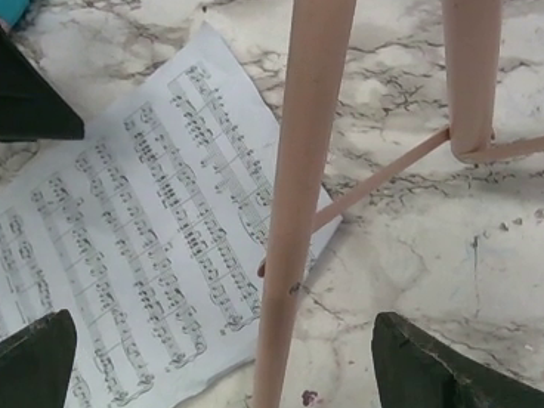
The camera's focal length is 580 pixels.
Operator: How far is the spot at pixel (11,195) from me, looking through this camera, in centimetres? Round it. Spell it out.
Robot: forty-two centimetres
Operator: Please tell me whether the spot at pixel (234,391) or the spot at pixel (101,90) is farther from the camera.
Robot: the spot at pixel (101,90)
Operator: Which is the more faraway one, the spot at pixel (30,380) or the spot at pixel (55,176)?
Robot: the spot at pixel (55,176)
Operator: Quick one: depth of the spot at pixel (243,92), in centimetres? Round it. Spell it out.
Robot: thirty-eight centimetres
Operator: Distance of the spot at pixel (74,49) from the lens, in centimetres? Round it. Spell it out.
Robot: forty-four centimetres
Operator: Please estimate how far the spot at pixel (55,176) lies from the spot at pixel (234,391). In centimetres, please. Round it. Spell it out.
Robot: twenty centimetres
